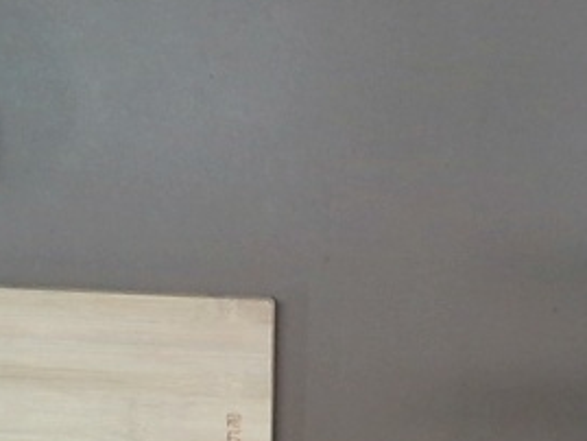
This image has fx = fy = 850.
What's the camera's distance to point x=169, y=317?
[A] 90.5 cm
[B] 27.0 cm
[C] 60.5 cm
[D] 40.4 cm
C
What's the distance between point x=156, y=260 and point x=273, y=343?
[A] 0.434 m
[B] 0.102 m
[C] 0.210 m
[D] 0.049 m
B
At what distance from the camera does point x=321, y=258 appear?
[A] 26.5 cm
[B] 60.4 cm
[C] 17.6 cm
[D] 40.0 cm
B
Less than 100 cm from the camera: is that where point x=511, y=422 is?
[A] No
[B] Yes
B
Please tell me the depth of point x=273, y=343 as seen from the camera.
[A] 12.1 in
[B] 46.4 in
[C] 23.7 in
C
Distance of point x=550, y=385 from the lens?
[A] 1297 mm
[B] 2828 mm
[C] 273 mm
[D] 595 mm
D
